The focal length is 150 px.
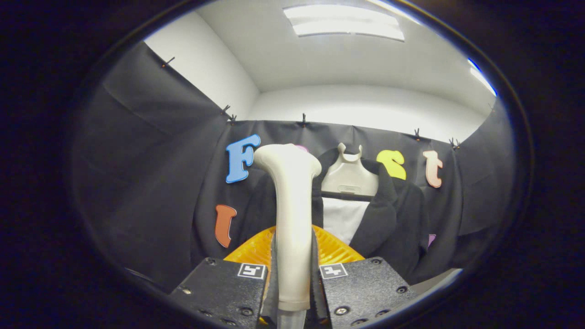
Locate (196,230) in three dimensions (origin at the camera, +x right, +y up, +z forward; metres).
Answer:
(-0.564, -0.413, 0.606)

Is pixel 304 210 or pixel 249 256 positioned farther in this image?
pixel 304 210

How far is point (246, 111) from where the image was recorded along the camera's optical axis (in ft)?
5.496

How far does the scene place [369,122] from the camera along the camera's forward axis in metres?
0.970

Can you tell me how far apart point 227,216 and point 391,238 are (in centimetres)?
73.4

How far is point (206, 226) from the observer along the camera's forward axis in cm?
64.1

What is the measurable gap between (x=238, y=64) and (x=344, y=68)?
1.335m

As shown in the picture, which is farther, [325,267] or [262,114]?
[262,114]

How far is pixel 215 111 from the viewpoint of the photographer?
82.3 cm

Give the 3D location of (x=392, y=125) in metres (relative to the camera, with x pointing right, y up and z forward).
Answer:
(0.711, 0.352, 0.885)

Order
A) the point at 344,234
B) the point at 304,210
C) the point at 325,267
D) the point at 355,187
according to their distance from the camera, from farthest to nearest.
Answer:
1. the point at 355,187
2. the point at 344,234
3. the point at 304,210
4. the point at 325,267

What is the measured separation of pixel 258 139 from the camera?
86.9 cm

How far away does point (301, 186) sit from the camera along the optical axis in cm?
13.1

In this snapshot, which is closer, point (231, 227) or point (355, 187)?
point (355, 187)

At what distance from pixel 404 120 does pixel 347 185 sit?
3.527 feet

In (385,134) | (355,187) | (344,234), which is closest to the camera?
(344,234)

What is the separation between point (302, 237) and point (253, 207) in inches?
7.61

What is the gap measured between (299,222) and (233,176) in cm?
74.9

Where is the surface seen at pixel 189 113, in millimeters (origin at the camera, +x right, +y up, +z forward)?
(-616, 357, 621)

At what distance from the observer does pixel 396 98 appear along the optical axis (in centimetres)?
104.5

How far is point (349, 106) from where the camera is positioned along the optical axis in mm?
1132

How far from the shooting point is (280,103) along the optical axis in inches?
59.09

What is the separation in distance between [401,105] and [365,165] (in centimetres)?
123.7
